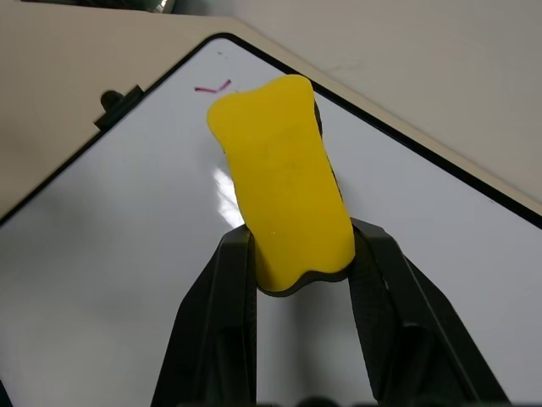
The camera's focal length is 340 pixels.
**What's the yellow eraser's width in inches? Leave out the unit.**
1.1

